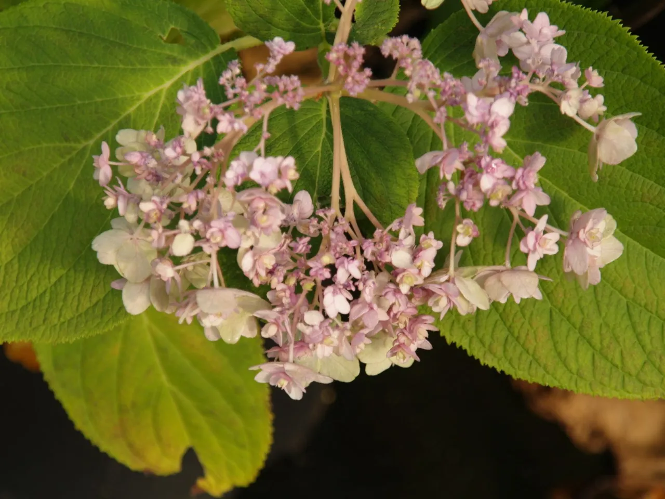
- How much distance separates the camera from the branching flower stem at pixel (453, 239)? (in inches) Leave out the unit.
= 9.9
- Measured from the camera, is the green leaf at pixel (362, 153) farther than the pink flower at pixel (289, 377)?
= Yes
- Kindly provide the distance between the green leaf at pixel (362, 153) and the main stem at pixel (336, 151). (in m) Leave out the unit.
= 0.033
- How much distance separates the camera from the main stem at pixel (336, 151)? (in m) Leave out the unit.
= 0.267
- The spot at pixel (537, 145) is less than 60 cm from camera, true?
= Yes
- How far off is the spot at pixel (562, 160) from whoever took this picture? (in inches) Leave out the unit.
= 12.0
